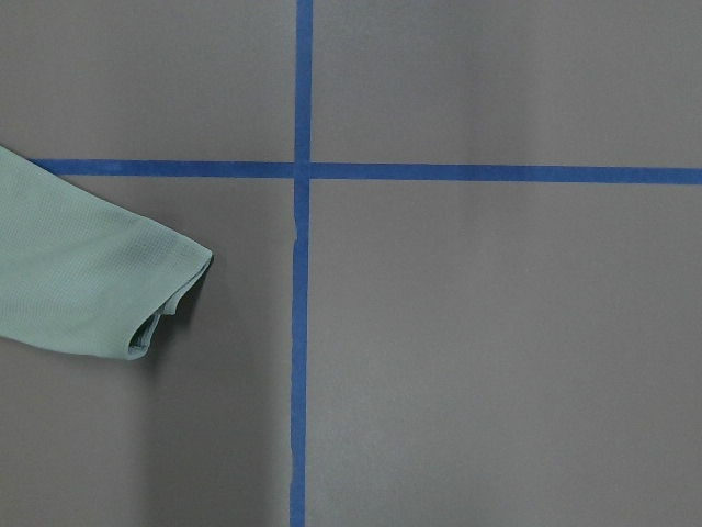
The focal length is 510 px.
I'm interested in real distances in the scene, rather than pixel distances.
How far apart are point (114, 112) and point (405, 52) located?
0.619 feet

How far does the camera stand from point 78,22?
32.0 cm

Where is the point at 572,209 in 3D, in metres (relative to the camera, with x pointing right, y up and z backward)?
(0.141, 0.034, -0.325)

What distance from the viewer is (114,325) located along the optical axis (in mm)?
310

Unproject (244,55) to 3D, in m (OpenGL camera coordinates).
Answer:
(-0.068, 0.130, -0.320)

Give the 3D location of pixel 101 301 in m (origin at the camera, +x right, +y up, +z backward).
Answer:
(-0.162, -0.025, -0.327)

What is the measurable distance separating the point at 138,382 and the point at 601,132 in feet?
1.119

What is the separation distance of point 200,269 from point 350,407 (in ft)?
0.437

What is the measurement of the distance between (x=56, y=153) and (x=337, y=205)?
18.4cm

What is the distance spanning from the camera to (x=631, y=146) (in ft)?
1.056

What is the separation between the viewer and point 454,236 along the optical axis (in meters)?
0.327

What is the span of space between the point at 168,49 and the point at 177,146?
6.0cm

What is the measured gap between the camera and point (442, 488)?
0.338 meters

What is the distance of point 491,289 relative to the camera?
32.9 centimetres

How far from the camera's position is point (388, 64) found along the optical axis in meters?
0.320

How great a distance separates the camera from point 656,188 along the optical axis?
323 mm

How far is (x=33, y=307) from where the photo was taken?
333mm

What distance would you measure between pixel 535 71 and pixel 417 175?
98 millimetres
